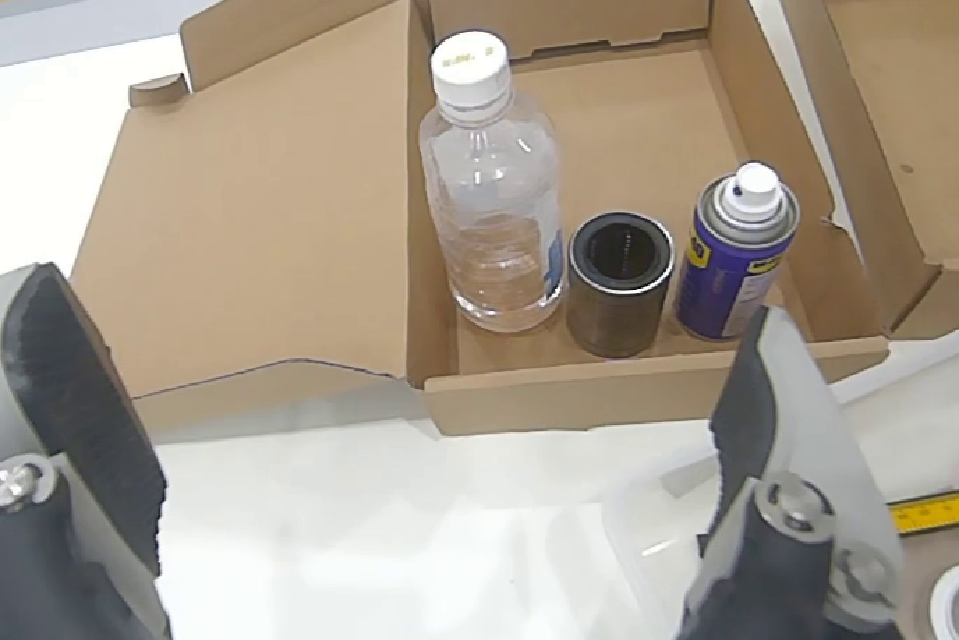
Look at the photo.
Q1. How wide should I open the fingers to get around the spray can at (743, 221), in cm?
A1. 4.2

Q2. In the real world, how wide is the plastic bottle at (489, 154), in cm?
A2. 6.1

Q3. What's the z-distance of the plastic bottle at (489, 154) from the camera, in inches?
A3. 11.6

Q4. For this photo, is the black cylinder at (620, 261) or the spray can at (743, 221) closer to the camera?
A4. spray can

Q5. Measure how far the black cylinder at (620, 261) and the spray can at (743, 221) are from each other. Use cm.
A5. 6.7

